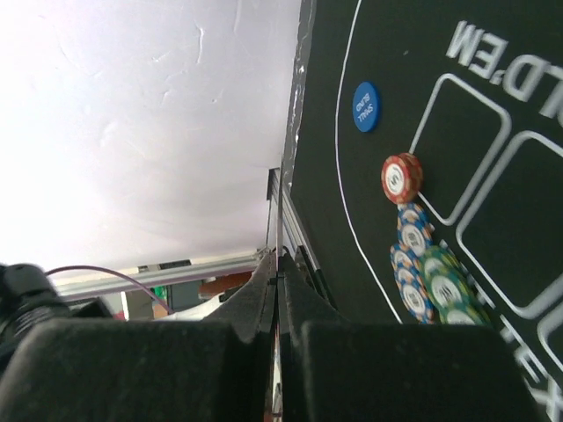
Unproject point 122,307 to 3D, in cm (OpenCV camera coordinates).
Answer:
(-47.8, 27.9, 103.0)

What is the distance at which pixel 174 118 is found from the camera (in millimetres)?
622

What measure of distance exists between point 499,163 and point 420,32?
124 mm

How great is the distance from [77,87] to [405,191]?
53.0 cm

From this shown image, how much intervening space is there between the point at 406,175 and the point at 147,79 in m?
0.47

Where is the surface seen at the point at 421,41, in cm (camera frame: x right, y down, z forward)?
(10.8, -13.3, 26.3)

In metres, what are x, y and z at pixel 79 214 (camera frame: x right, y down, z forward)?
(-0.423, -0.001, 0.715)

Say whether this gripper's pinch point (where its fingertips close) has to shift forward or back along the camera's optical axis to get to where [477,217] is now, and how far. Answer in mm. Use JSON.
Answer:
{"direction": "forward", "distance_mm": 83}

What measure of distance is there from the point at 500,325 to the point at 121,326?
0.844 feet

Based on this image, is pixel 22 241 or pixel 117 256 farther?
pixel 117 256

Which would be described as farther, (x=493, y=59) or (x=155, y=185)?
(x=155, y=185)

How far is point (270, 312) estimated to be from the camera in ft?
0.28

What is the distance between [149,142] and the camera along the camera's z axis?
643 mm

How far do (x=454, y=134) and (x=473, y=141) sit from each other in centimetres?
1.8

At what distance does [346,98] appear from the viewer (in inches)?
15.51

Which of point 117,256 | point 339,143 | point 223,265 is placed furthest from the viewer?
point 223,265

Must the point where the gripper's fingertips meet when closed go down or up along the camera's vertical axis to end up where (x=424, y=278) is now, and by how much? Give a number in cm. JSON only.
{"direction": "down", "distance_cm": 3.2}

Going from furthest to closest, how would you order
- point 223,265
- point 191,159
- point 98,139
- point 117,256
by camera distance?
point 223,265, point 117,256, point 191,159, point 98,139

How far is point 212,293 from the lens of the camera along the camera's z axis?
36.82 inches

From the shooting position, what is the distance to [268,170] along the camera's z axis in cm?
77.3

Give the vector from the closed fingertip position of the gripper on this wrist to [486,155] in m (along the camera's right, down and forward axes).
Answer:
(0.132, -0.058, 0.070)

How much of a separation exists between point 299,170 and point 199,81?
22.9 cm

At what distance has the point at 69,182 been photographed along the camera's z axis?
65.7cm

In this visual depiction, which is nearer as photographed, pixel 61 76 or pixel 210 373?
pixel 210 373

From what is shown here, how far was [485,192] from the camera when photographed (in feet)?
0.73

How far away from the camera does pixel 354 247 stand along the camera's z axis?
0.42 meters

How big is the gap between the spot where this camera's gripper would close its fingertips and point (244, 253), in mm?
816
